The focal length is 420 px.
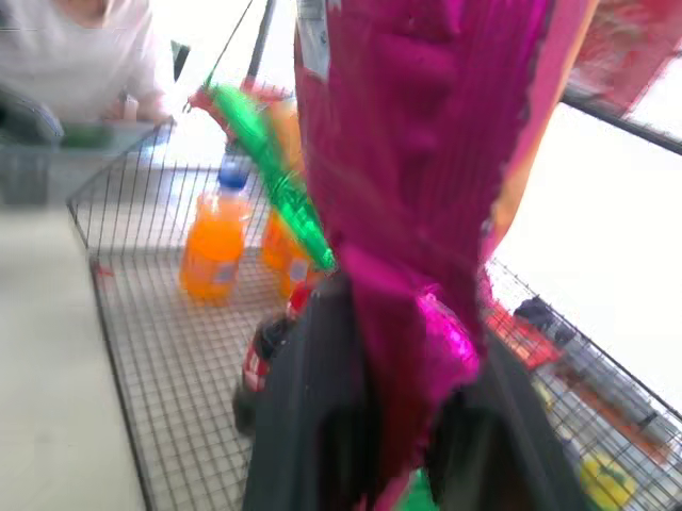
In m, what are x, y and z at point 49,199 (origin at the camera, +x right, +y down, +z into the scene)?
(-0.373, -0.072, 0.542)

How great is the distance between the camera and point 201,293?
465mm

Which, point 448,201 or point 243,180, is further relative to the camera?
point 243,180

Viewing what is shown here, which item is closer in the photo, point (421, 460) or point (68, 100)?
point (421, 460)

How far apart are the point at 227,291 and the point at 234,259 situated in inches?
1.97

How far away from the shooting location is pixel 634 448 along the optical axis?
20.26 inches

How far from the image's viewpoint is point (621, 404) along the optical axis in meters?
0.560

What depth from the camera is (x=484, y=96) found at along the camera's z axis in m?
0.059

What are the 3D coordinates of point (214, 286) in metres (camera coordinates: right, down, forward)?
(-0.132, 0.035, 0.459)

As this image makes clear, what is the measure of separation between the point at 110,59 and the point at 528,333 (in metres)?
0.940

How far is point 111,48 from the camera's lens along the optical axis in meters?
0.853

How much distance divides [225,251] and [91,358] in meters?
0.158

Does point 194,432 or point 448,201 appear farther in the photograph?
point 194,432

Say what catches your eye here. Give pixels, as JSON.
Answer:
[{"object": "bag", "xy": [417, 213]}]

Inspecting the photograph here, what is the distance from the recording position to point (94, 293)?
45.1 centimetres

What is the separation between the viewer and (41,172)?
523 mm

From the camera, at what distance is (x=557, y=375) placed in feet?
1.899
